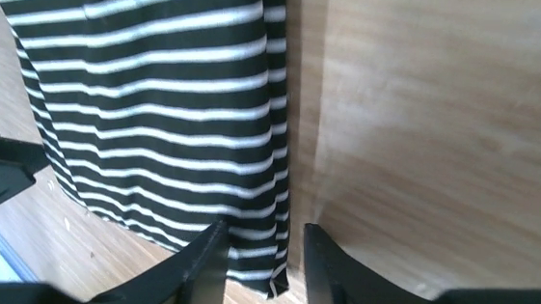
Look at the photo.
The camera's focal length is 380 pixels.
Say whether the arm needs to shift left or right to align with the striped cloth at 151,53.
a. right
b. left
b. left
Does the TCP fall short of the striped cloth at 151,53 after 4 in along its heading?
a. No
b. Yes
a. No
